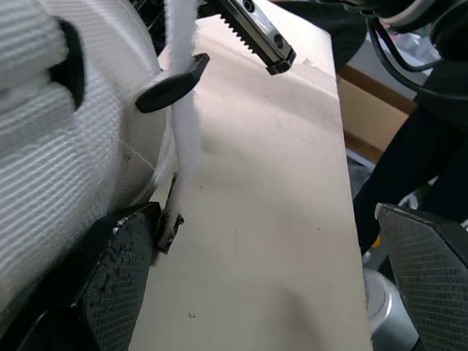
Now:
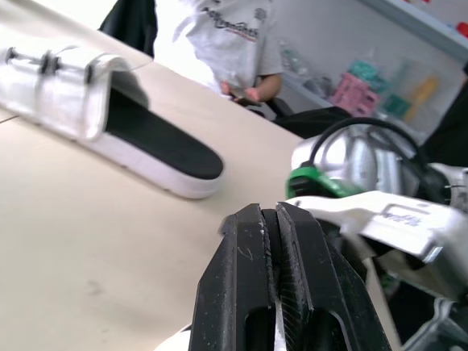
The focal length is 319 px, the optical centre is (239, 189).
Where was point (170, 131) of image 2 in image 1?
out of view
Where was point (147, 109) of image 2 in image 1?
out of view
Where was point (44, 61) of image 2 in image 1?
out of view
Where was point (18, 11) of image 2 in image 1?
out of view
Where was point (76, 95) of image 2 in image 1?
out of view
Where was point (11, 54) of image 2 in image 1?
out of view
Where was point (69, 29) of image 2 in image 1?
out of view
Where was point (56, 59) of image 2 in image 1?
out of view
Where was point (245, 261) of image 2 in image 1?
on the gripper
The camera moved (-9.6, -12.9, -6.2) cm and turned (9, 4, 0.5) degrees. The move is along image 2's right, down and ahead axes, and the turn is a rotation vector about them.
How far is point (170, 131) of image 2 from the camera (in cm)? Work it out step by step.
In image 1: out of view, so can't triangulate
Estimated depth ≈ 31.0 cm
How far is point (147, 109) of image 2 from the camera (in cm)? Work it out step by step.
In image 1: out of view, so can't triangulate
Estimated depth ≈ 31.6 cm
